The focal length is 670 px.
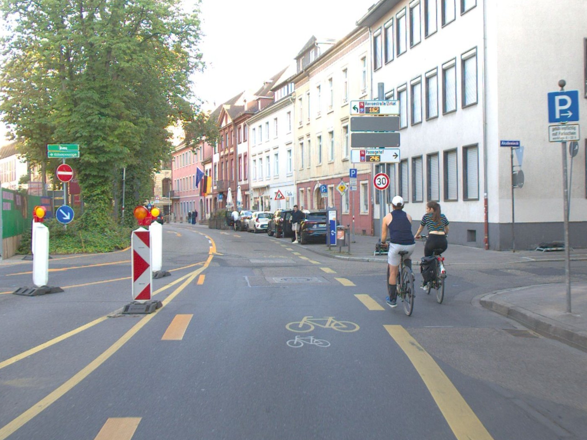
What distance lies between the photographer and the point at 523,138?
23.6 meters

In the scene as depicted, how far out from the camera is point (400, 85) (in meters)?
32.9

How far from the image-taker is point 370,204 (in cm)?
3815

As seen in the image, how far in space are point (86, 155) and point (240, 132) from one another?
163 ft

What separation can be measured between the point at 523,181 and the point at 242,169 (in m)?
51.6

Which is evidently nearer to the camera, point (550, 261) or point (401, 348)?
point (401, 348)

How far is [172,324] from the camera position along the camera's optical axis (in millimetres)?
9423

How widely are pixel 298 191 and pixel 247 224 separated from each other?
511 cm

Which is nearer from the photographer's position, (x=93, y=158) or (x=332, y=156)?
(x=93, y=158)

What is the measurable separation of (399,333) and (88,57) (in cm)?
2061

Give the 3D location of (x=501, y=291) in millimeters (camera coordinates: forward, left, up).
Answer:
(13081, -4085, -1346)

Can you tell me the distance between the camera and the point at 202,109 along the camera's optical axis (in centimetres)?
3973

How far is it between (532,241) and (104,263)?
571 inches

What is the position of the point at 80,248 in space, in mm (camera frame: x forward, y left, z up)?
(23321, 7261, -919)

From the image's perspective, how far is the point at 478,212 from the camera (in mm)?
25106

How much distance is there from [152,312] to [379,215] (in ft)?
89.4

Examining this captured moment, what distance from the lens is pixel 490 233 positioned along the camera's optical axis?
953 inches

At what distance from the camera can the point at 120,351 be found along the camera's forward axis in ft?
24.6

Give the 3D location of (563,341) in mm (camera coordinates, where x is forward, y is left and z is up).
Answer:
(8227, -3347, -1443)

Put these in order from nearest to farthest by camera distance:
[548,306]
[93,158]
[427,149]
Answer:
1. [548,306]
2. [93,158]
3. [427,149]

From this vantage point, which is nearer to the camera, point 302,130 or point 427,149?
point 427,149

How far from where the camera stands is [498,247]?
77.7 ft

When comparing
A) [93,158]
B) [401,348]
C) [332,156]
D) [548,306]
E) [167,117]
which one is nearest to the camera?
[401,348]
